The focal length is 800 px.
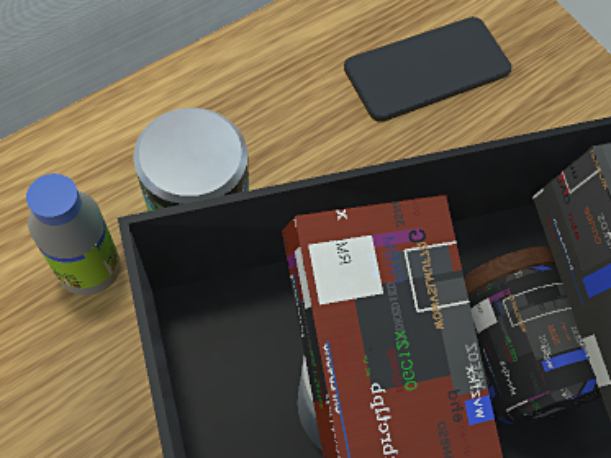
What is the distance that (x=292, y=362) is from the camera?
0.591 meters

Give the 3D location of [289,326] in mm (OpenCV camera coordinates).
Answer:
(-12, 73, 602)

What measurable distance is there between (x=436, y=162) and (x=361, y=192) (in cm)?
5.5

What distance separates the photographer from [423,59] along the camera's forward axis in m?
0.706

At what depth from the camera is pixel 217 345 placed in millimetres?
594

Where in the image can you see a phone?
(426, 69)

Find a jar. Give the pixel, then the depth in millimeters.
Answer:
(528, 337), 519 millimeters

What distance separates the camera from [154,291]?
23.99 inches

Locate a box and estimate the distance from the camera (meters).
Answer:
[392, 359], 0.445 meters

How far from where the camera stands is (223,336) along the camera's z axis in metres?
0.597

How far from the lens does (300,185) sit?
520mm

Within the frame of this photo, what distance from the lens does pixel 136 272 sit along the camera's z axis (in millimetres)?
490

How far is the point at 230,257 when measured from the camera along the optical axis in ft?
1.940

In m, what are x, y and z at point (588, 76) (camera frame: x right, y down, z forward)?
(0.261, -0.142, 0.719)
